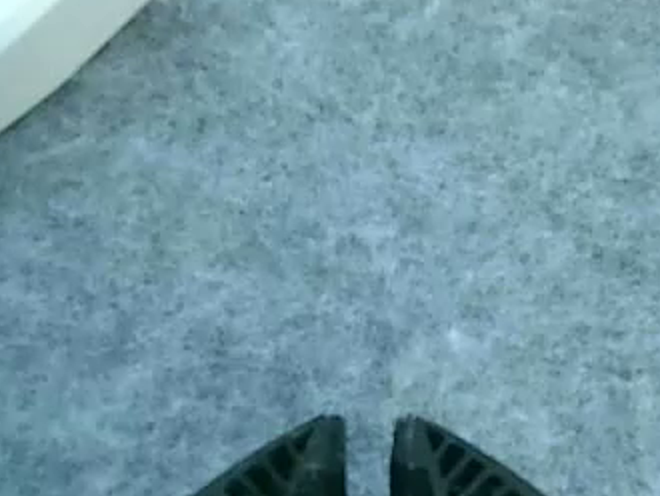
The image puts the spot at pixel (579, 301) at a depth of 13.6 centimetres.
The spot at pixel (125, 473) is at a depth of 13.4 centimetres.
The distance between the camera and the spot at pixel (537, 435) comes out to 13.2 centimetres.
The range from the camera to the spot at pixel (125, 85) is 14.7 centimetres.
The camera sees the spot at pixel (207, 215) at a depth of 14.2 centimetres.
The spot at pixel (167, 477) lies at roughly 13.3 centimetres from the camera.
